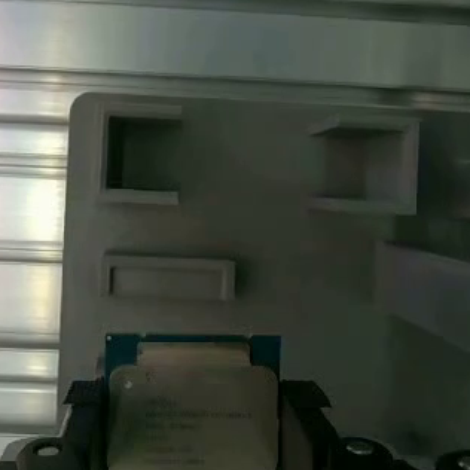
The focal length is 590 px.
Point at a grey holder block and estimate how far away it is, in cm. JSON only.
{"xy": [371, 165], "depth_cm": 25.8}
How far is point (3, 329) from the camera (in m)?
0.267
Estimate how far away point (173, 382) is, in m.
0.141
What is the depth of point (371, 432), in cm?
26.7
